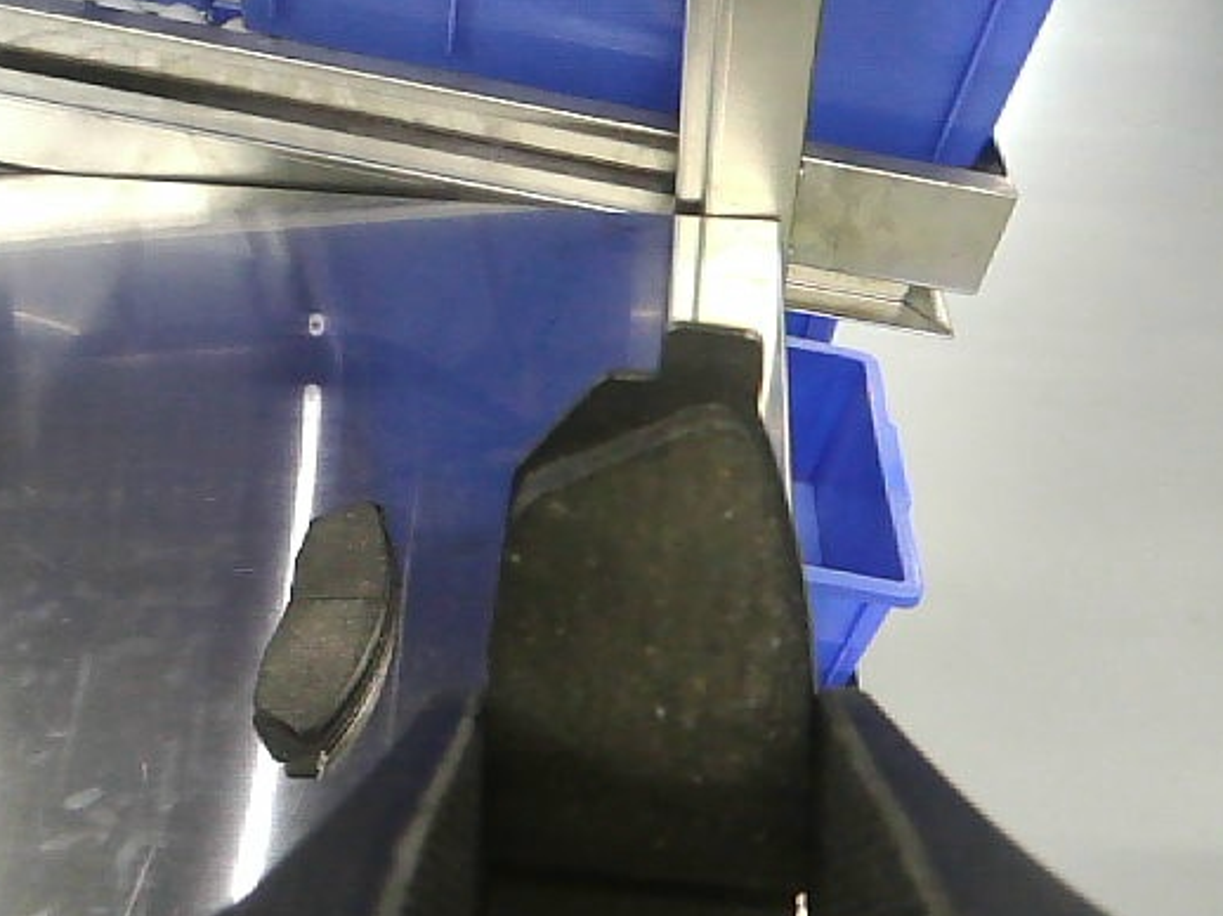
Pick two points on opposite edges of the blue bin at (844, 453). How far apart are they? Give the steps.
Actual size ≈ 31.2 cm
Opposite edges: (830, 347), (871, 639)
Size in the image = √((871 − 830)² + (639 − 347)²) = 295 px
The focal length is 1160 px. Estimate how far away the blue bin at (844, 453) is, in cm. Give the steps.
Distance = focal length × actual size / size in the image = 1160 × 31.2 / 295 = 122.7 cm
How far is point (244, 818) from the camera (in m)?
0.342
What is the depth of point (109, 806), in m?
0.342
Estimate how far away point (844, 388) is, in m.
1.249
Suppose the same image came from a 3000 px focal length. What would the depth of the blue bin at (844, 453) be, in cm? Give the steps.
Distance = focal length × actual size / size in the image = 3000 × 31.2 / 295 = 317.3 cm
